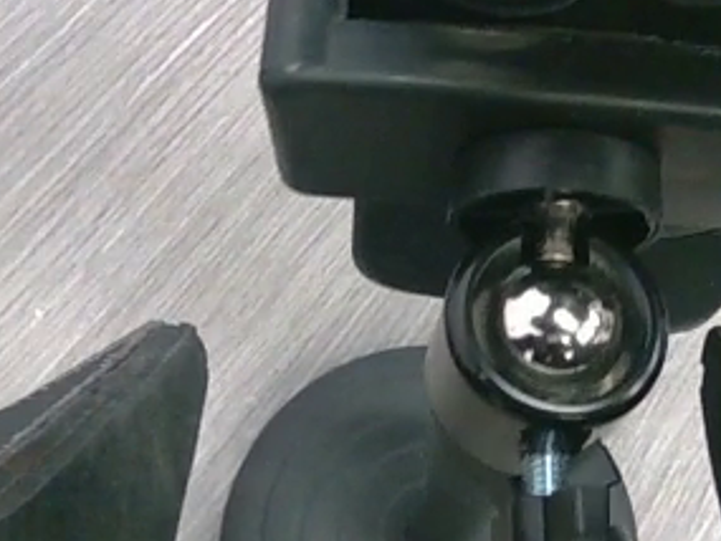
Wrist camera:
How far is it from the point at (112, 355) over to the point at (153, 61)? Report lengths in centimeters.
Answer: Close to 21.5cm.
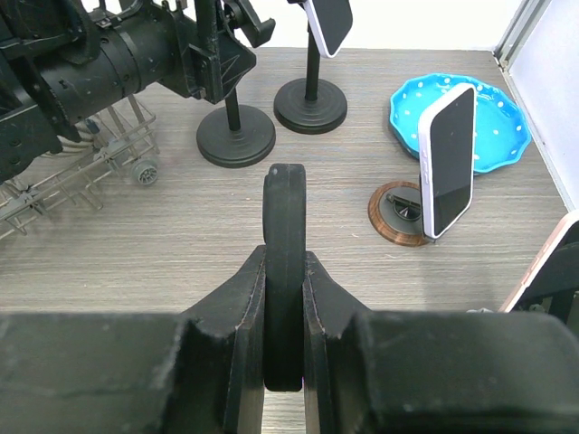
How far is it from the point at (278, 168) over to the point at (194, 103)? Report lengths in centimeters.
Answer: Close to 48.5cm.
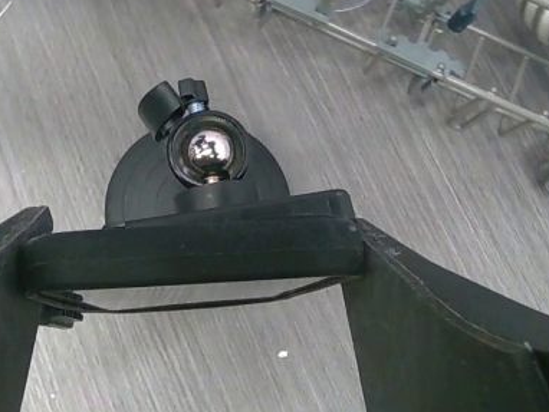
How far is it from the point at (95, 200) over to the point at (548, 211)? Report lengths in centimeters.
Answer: Close to 28.7cm.
